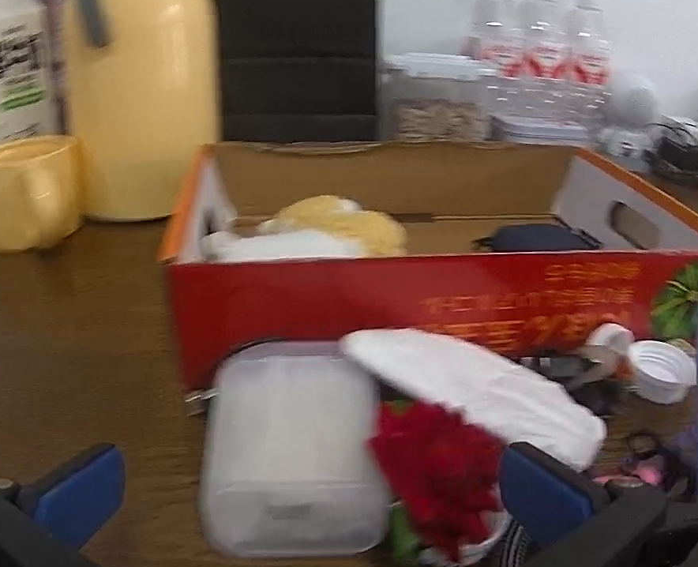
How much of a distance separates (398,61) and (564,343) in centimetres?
40.6

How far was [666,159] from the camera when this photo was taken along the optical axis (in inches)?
29.02

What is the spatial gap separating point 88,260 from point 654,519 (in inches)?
16.80

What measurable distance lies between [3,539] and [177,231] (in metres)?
0.227

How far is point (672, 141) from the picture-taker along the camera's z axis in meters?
0.727

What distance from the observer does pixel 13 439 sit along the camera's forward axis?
24.4 cm

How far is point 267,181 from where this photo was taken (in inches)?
18.49

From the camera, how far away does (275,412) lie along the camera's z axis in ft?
0.704

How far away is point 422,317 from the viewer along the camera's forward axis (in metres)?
0.282

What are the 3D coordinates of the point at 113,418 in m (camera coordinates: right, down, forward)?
(-0.114, 0.065, 0.265)

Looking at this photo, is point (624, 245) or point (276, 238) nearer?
point (276, 238)

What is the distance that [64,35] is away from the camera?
1.422 ft

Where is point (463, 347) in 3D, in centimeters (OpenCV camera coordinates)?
(5.3, 3.0, 27.1)

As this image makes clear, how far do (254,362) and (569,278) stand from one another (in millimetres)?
161

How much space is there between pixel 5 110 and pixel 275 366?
1.487 feet

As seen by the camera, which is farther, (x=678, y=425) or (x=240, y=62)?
(x=240, y=62)

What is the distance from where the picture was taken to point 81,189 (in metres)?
0.480

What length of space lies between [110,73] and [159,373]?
10.74 inches

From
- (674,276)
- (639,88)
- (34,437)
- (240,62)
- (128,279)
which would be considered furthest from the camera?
(639,88)

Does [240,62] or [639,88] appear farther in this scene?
[639,88]

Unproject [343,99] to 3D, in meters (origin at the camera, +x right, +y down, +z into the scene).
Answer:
(-0.004, -0.196, 0.608)

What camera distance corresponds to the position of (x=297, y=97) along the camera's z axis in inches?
23.77

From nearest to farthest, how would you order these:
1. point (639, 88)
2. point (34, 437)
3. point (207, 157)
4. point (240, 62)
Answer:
point (34, 437)
point (207, 157)
point (240, 62)
point (639, 88)
